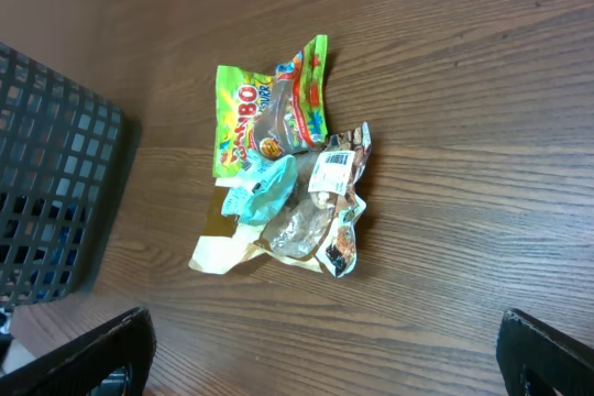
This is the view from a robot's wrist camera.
Q: Is the white barcode label at (330, 172) on the gripper's line, within 2 cm?
A: No.
